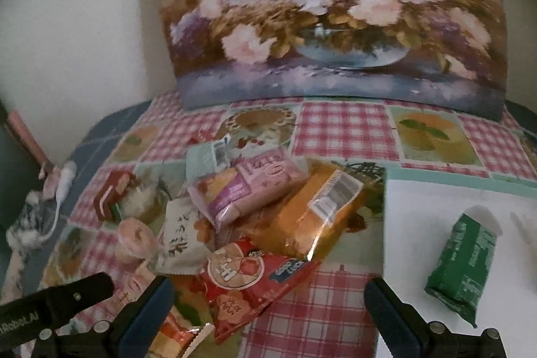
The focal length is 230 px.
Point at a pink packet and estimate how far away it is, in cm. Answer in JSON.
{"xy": [224, 196], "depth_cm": 18.9}
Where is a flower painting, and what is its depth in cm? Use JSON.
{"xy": [259, 21], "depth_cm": 26.1}
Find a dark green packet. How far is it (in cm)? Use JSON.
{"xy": [458, 278], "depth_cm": 11.3}
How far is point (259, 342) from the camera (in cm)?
15.0
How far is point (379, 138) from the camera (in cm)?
24.3
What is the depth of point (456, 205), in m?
0.167
